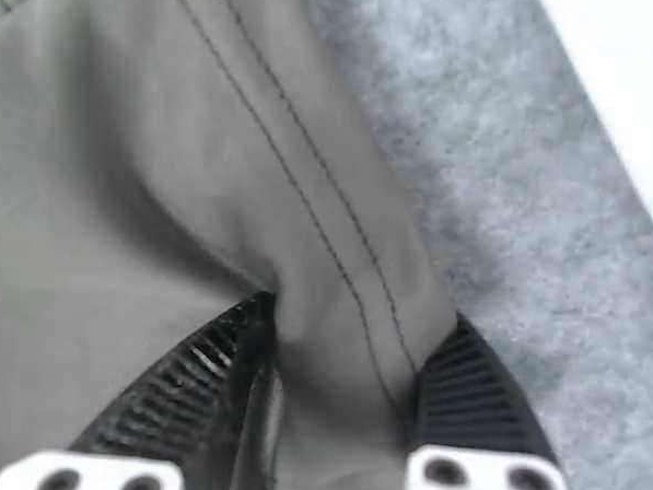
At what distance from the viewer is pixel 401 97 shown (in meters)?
0.099

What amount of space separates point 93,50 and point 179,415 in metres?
0.073

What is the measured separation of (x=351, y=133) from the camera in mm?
97

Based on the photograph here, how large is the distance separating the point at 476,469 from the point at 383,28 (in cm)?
7.8

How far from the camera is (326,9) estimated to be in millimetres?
95

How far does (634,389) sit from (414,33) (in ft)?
0.304

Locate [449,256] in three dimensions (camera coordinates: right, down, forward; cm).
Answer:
(2.7, 0.3, 11.0)

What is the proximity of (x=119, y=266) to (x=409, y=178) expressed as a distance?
0.071 metres

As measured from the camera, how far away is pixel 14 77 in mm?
103

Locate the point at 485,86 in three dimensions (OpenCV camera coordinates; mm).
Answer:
(30, -30, 96)

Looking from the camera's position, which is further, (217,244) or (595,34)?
(217,244)

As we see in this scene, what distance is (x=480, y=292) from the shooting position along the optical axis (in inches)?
4.40

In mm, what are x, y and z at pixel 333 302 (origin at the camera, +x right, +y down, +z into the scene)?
(1, 12, 106)

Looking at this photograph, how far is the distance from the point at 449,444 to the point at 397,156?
2.18 inches

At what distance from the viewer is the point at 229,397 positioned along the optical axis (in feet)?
0.318

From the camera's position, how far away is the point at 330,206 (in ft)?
0.331

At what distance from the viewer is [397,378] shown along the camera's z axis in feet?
0.351

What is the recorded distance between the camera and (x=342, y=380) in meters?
0.110

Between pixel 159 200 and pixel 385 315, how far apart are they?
5.5cm
